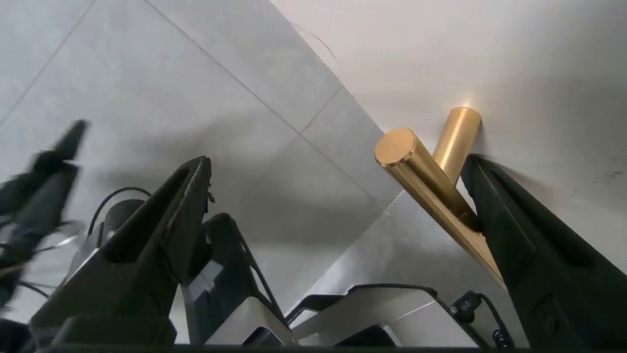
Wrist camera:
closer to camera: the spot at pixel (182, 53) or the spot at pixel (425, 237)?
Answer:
The spot at pixel (182, 53), by the look of it.
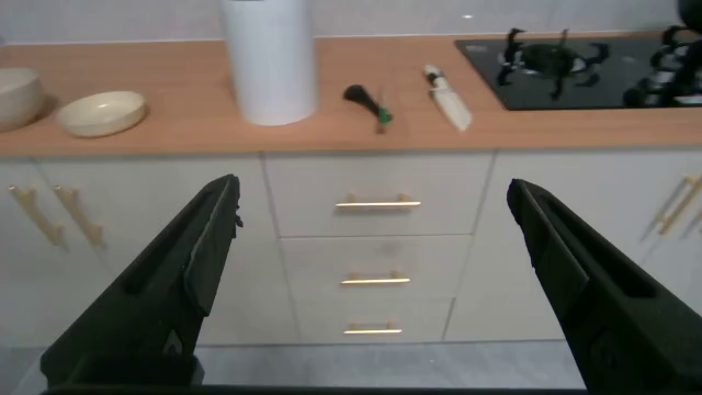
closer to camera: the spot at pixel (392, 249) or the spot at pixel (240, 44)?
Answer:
The spot at pixel (240, 44), by the look of it.
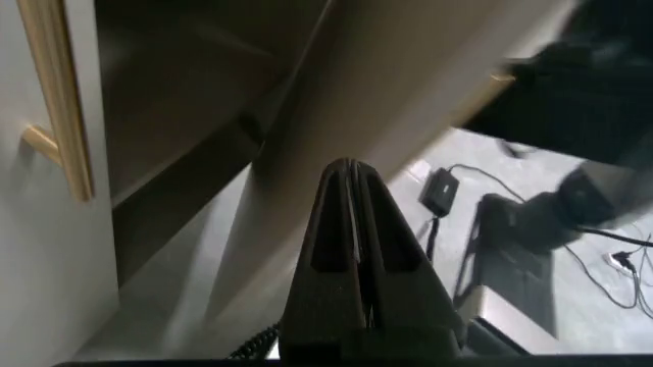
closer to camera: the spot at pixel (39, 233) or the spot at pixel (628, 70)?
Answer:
The spot at pixel (628, 70), by the look of it.
